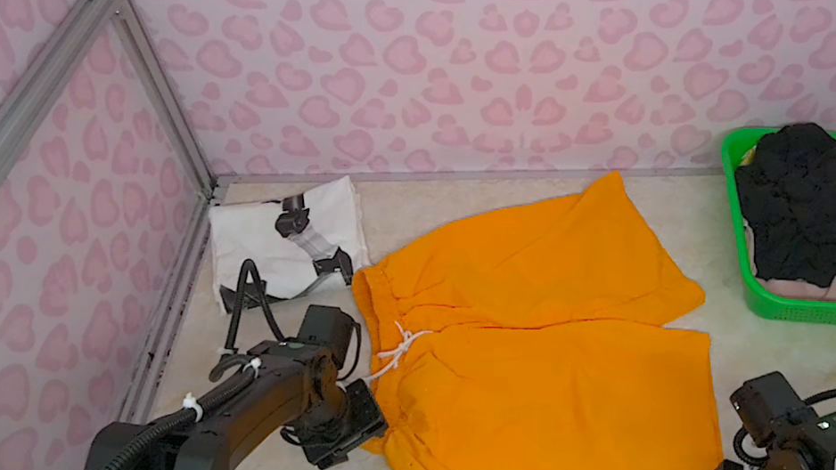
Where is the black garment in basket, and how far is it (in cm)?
(813, 222), 102.0 cm
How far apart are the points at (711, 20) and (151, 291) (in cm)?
100.1
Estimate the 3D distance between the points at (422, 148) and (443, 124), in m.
0.071
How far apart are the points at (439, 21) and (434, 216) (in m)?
0.331
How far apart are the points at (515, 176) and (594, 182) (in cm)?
14.8
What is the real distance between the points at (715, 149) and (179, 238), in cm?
97.9
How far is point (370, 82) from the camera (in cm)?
111.8
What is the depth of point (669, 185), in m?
1.229
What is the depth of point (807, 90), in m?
1.135
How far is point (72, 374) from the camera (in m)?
0.901
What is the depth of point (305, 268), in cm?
106.5
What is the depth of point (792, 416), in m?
0.686
